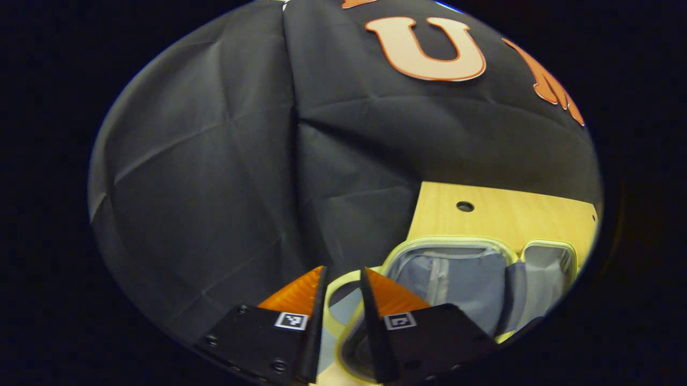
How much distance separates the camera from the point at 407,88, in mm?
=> Looks like 366 mm.
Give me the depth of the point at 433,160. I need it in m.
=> Around 0.483 m.
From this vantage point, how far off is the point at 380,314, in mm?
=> I'd estimate 67 mm.
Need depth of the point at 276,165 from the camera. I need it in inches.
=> Around 20.8 in.
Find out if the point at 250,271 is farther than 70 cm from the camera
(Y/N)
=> N.
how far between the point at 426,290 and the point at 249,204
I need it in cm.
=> I'd say 52.0 cm.
